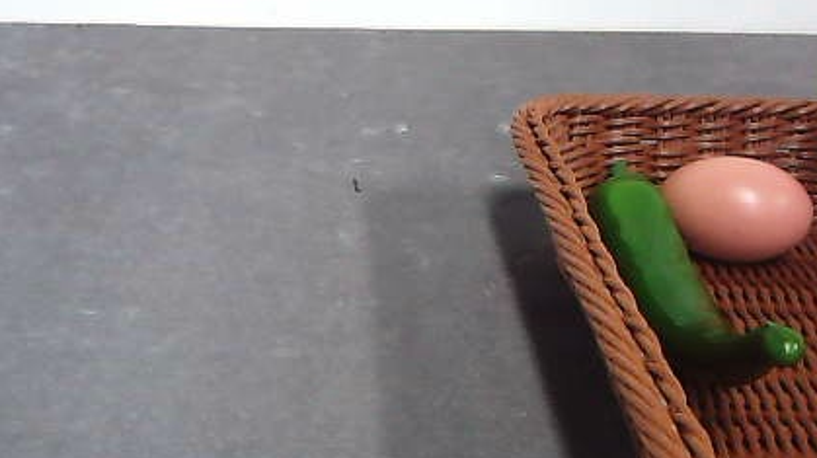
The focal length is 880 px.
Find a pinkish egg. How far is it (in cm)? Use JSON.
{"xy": [741, 213], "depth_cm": 37.2}
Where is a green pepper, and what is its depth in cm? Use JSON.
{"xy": [630, 209], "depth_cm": 36.9}
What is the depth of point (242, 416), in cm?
32.4
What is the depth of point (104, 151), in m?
0.527
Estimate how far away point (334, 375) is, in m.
0.345
